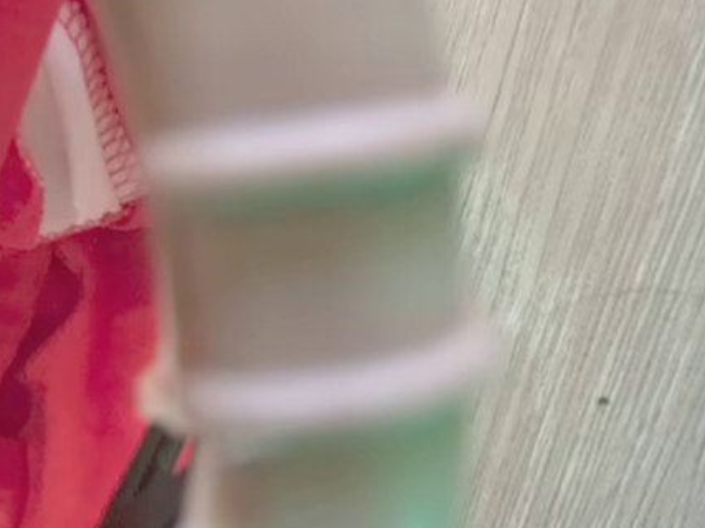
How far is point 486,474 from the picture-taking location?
0.19 metres

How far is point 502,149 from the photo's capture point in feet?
0.57

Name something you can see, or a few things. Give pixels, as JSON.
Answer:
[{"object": "laundry basket", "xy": [291, 137]}]

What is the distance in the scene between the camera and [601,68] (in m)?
0.17

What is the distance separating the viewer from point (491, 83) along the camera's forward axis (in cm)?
17.0

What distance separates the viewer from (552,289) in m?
0.18

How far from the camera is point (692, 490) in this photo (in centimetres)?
19.1

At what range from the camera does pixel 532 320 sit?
18.2cm

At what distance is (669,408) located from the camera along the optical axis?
0.612ft
